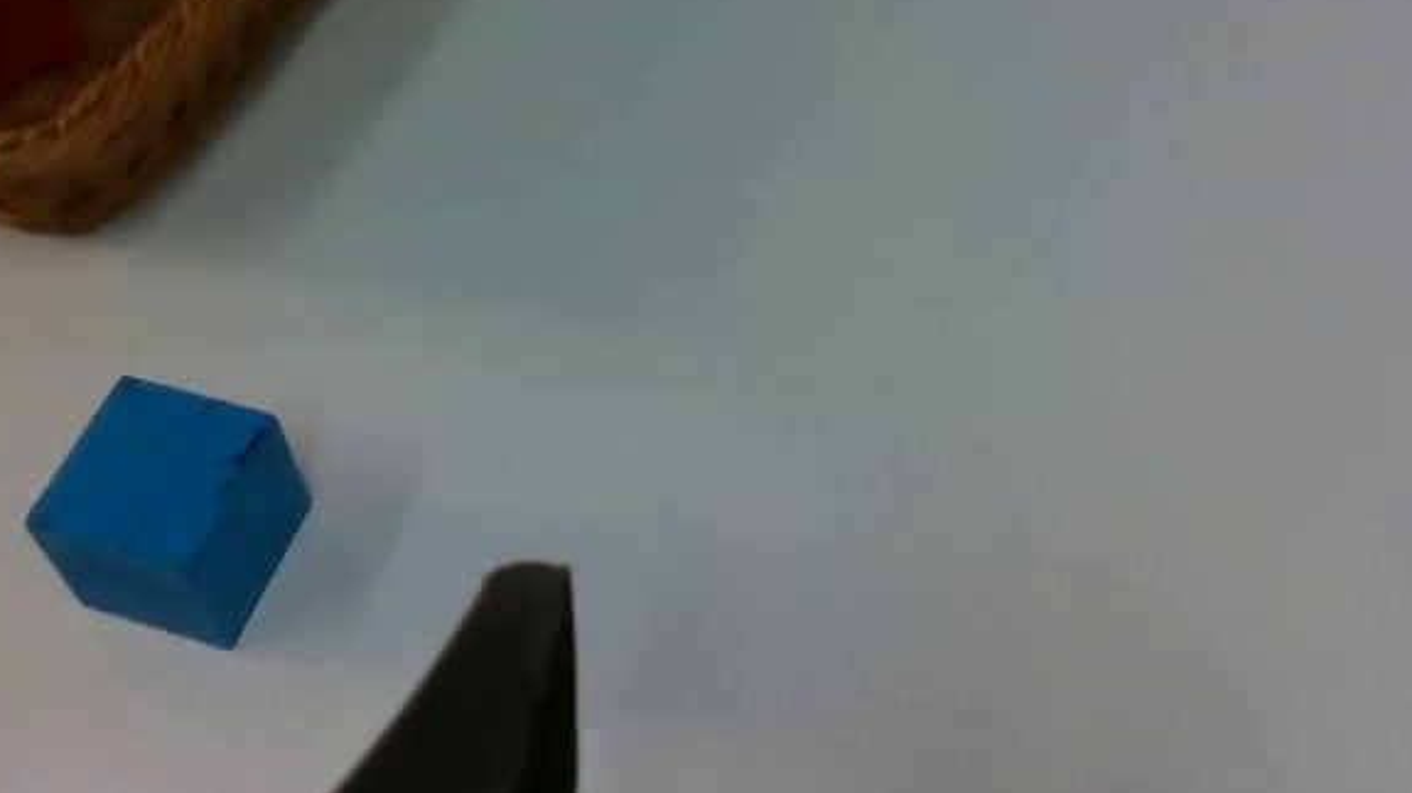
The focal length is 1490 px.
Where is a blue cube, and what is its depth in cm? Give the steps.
Location: (170, 504)
Endpoints: (68, 449), (280, 564)
Span in the image = √((280 − 68)² + (564 − 449)²) = 241 px
True span ≈ 6.7 cm
Distance from the camera = focal length × true span ÷ span in the image = 1490 × 6.7 ÷ 241 = 41.4 cm
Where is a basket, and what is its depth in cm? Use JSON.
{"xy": [222, 25], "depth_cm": 50.9}
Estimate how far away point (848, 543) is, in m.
0.431
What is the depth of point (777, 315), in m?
0.485
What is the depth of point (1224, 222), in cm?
50.0
